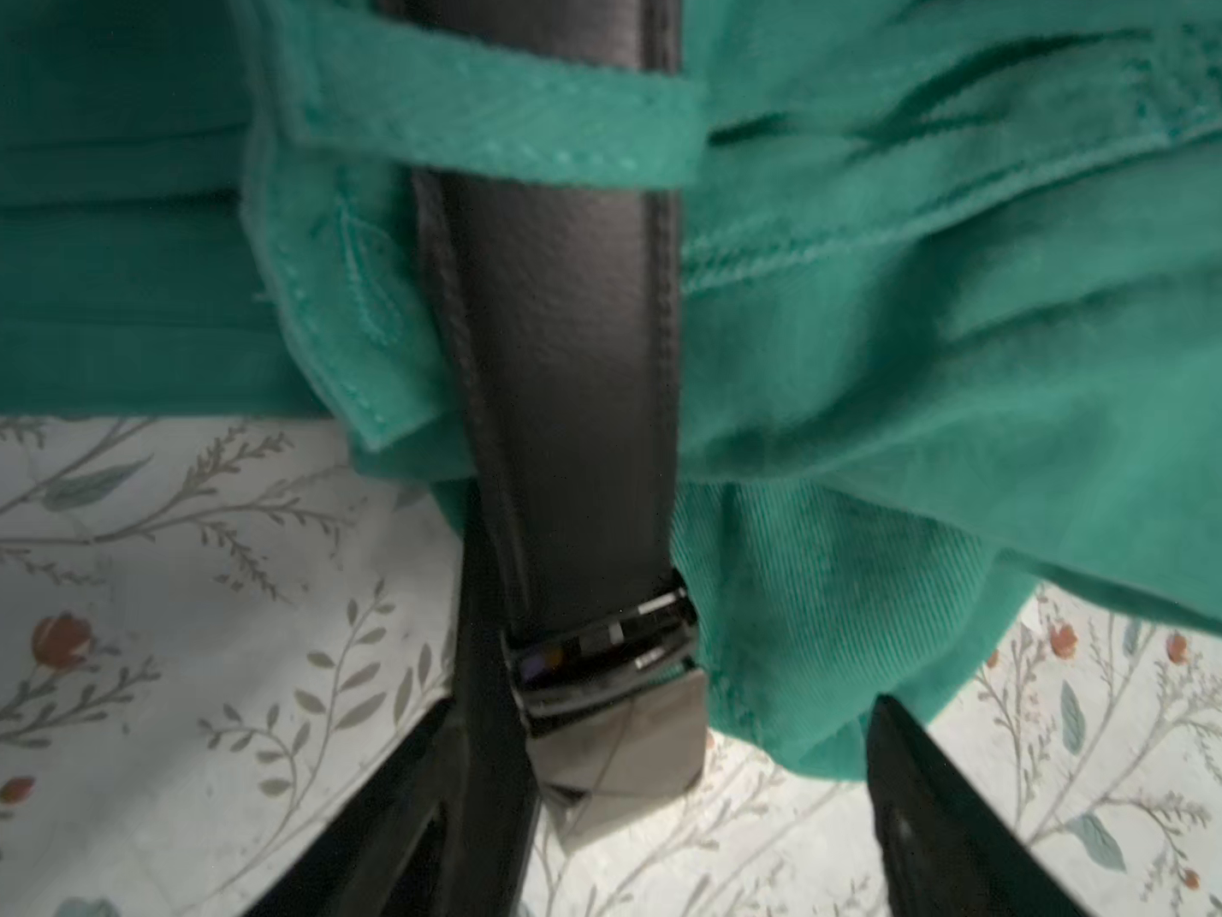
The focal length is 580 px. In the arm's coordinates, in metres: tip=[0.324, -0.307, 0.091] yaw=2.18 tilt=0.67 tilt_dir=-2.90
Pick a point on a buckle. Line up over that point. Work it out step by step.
Buckle: at (602, 776)
Where the gripper would land: (592, 629)
Offset right in the image: about -0.004 m
Offset up in the image: about -0.020 m
Image right, in the arm's axes = (cos(yaw), sin(yaw)) = (cos(2.18), sin(2.18)) = (-0.572, 0.820)
Image up, in the arm's axes = (-sin(yaw), cos(yaw)) = (-0.820, -0.572)
Move = offset right * image right + offset up * image up = -0.004 * (-0.572, 0.820) + (-0.020) * (-0.820, -0.572) = (0.019, 0.008) m
Goal = tip + move = (0.324, -0.307) + (0.019, 0.008) = (0.343, -0.299) m
Distance to move = sqrt(0.019^2 + 0.008^2) = 0.021 m
Already lined up (within 0.02 m)? 0.021 >= 0.02, so no
